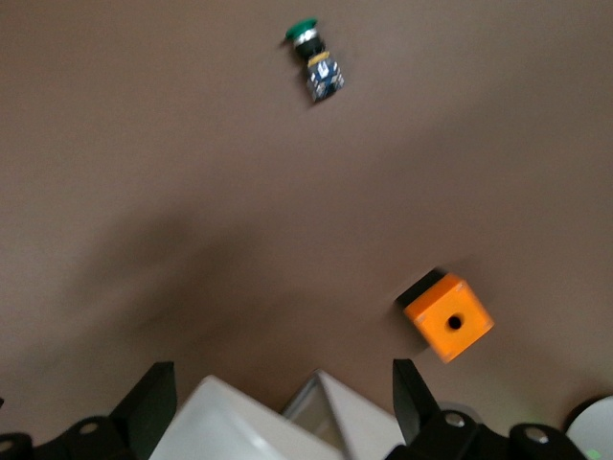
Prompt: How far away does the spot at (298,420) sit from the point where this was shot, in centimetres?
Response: 46 centimetres

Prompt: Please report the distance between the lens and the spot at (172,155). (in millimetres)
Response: 422 millimetres

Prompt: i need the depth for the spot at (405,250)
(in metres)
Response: 0.49 metres

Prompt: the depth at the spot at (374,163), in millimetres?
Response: 458 millimetres

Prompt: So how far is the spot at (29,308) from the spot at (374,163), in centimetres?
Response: 44 centimetres

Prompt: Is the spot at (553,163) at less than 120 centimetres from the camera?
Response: yes

